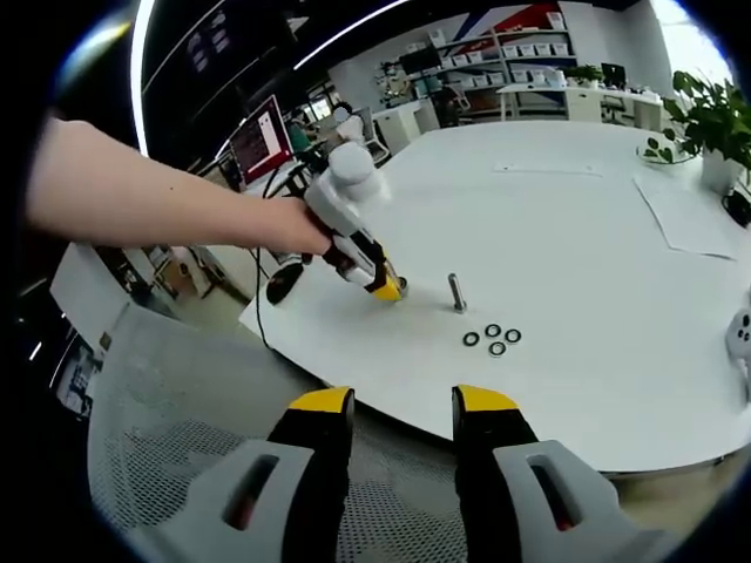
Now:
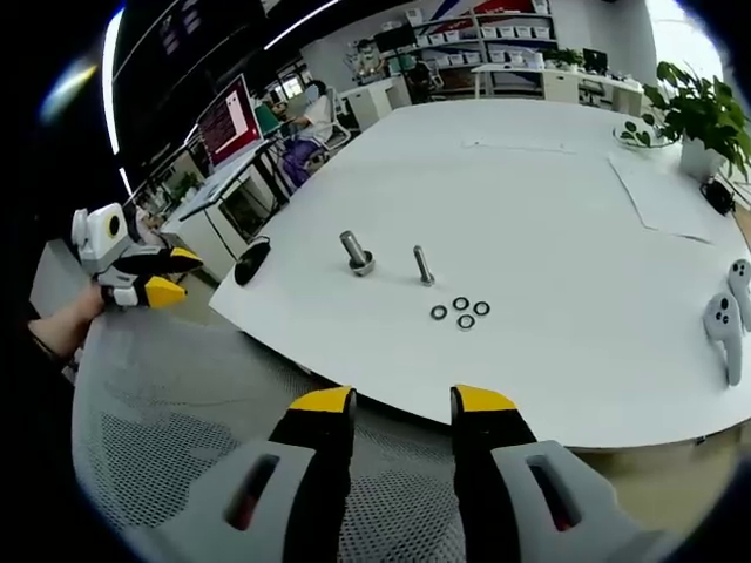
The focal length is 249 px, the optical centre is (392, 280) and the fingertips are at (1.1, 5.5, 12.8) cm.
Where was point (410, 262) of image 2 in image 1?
[444, 289]
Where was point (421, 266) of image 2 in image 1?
[455, 294]
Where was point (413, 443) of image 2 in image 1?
[428, 463]
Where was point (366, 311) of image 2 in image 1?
[399, 336]
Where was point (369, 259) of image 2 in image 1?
[403, 285]
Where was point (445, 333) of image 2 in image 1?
[476, 360]
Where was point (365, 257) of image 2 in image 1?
[399, 283]
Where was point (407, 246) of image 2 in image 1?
[442, 274]
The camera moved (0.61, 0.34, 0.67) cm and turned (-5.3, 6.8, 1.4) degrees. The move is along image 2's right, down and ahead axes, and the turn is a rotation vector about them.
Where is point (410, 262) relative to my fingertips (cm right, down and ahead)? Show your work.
Same point in image 1: (444, 289)
Lens distortion: small
Without the rotation = (444, 289) rotated by (5.3, -6.8, -1.4) degrees = (414, 265)
Disparity in x = 414 - 410 = 4 px, too small to triangulate
Estimated depth ≈ 34.2 cm
Right of the camera = (x - centre x) · depth / focal length = (410 - 392) · 34.2 / 249 = 2.5 cm
Down from the camera = (y - centre y) · depth / focal length = (262 - 280) · 34.2 / 249 = -2.5 cm
From the fingertips = (right, down, depth) - fingertips = (2.5, -2.5, 34.2) - (1.1, 5.5, 12.8) = (1.4, -8.0, 21.4) cm
Would closing now pinch that exact spot? no
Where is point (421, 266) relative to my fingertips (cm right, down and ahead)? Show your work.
Same point in image 1: (455, 294)
Lens distortion: small
Without the rotation = (455, 294) rotated by (5.3, -6.8, -1.4) degrees = (424, 270)
Disparity in y = 270 - 266 = 4 px, too small to triangulate
Estimated depth ≈ 28.6 cm
Right of the camera = (x - centre x) · depth / focal length = (421 - 392) · 28.6 / 249 = 3.3 cm
Down from the camera = (y - centre y) · depth / focal length = (266 - 280) · 28.6 / 249 = -1.6 cm
From the fingertips = (right, down, depth) - fingertips = (3.3, -1.6, 28.6) - (1.1, 5.5, 12.8) = (2.2, -7.1, 15.8) cm
Would closing now pinch that exact spot? no
